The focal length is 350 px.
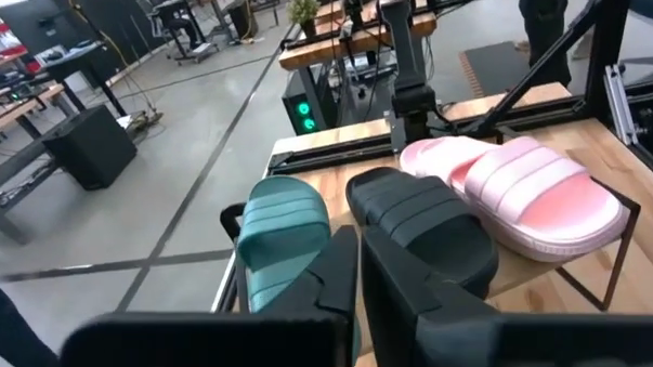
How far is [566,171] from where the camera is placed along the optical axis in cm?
32.1

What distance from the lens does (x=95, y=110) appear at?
3079 mm

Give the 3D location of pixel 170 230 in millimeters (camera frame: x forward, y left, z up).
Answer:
(2384, 1057, -316)

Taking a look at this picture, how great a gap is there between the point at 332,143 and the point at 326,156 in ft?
0.224

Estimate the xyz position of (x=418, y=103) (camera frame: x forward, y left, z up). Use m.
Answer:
(0.734, -0.194, 0.169)

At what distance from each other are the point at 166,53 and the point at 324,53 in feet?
17.791

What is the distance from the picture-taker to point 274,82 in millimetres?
4041

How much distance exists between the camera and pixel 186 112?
408.8 centimetres

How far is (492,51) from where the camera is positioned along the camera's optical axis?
295.5 cm

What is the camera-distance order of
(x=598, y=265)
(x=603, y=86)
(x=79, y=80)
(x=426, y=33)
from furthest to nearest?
(x=79, y=80)
(x=426, y=33)
(x=603, y=86)
(x=598, y=265)

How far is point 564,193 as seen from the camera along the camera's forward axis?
311mm

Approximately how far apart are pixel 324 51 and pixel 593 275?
1477 millimetres

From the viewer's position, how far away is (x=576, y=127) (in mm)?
710

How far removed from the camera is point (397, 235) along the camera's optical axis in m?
0.326

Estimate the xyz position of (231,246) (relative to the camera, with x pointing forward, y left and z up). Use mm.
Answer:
(2113, 572, -377)

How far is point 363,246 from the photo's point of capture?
9.3cm

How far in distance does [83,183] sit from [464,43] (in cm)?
369.4

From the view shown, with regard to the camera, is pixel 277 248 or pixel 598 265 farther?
pixel 598 265

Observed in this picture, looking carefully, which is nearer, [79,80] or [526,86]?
[526,86]

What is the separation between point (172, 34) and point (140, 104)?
175.6 centimetres

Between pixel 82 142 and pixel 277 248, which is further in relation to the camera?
pixel 82 142

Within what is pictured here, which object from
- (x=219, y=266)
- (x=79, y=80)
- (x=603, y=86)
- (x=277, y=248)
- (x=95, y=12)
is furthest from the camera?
(x=95, y=12)

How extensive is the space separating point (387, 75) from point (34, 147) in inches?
118.22
